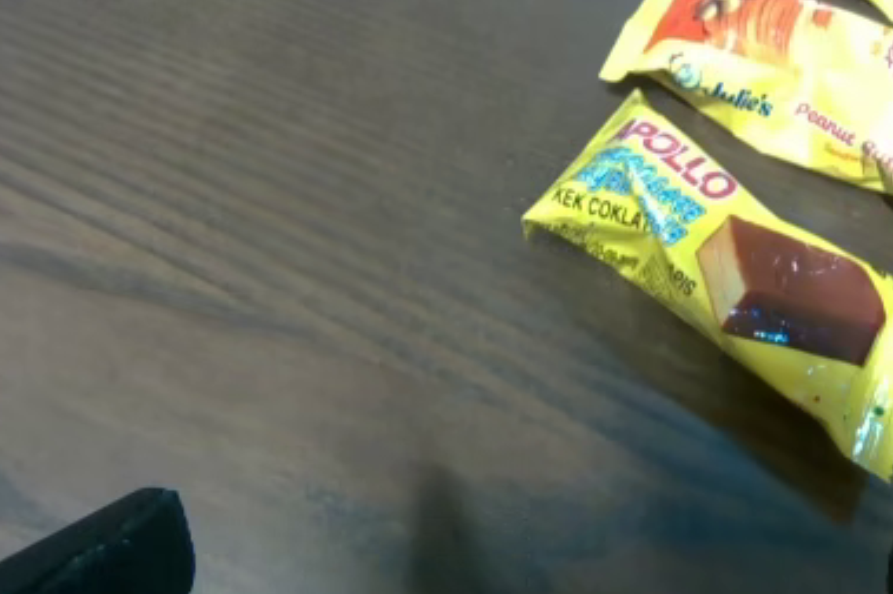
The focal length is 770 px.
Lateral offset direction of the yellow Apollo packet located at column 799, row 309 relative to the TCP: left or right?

Right.

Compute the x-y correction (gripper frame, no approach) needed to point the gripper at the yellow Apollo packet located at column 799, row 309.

Right by 6.5 centimeters, then down by 2.0 centimeters.

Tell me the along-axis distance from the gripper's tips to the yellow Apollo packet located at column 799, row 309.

~9.2 centimeters.

